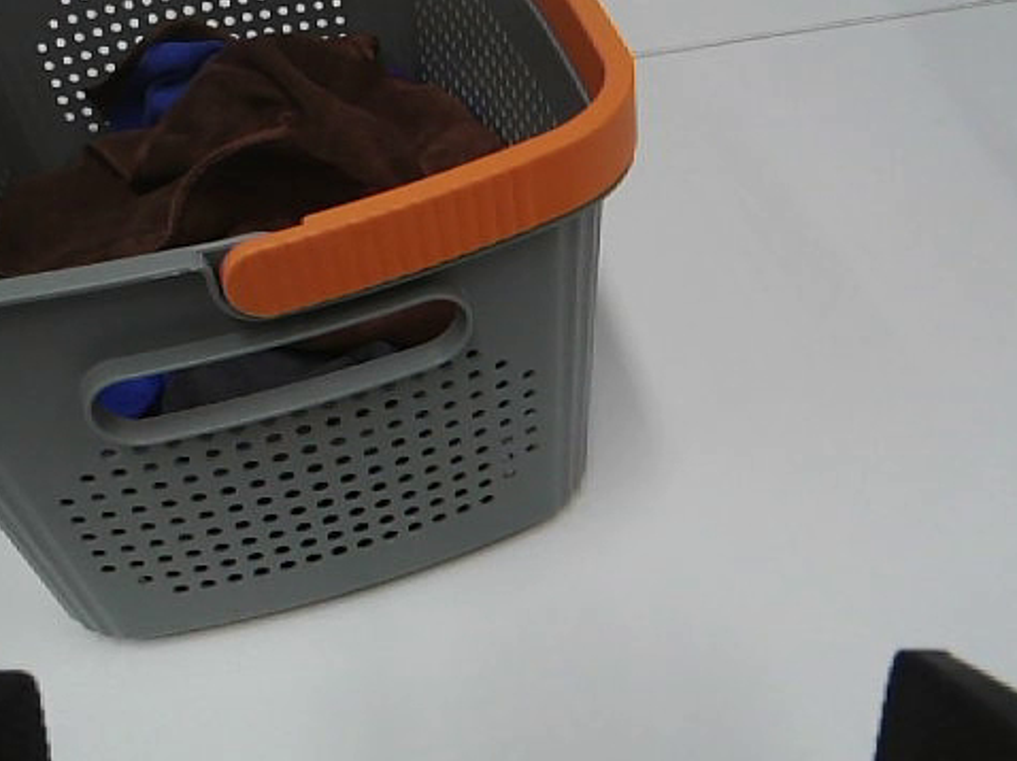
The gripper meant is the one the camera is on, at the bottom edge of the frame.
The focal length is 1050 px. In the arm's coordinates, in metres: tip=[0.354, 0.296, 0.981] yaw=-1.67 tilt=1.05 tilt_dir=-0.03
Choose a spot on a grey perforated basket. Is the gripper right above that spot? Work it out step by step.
Grey perforated basket: at (313, 498)
Where the gripper would land: below the image
Gap right in the image ≈ -0.069 m
Gap up in the image ≈ 0.177 m
Image right, in the arm's axes = (cos(yaw), sin(yaw)) = (cos(-1.67), sin(-1.67)) = (-0.099, -0.995)
Image up, in the arm's axes = (-sin(yaw), cos(yaw)) = (0.995, -0.099)
Move = gap right × image right + gap up × image up = -0.069 × (-0.099, -0.995) + 0.177 × (0.995, -0.099) = (0.183, 0.051) m
New position = tip + move = (0.354, 0.296) + (0.183, 0.051) = (0.537, 0.347) m
Distance to move = √(0.183² + 0.051²) = 0.190 m
Lined up (within 0.02 m)? 0.190 ≥ 0.02, so no
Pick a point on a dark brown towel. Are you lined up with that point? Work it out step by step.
Dark brown towel: at (258, 139)
Where the gripper would land: below the image
Gap right in the image ≈ -0.099 m
Gap up in the image ≈ 0.342 m
Image right, in the arm's axes = (cos(yaw), sin(yaw)) = (cos(-1.67), sin(-1.67)) = (-0.099, -0.995)
Image up, in the arm's axes = (-sin(yaw), cos(yaw)) = (0.995, -0.099)
Move = gap right × image right + gap up × image up = -0.099 × (-0.099, -0.995) + 0.342 × (0.995, -0.099) = (0.350, 0.065) m
New position = tip + move = (0.354, 0.296) + (0.350, 0.065) = (0.704, 0.361) m
Distance to move = √(0.350² + 0.065²) = 0.356 m
Lined up (within 0.02 m)? 0.356 ≥ 0.02, so no
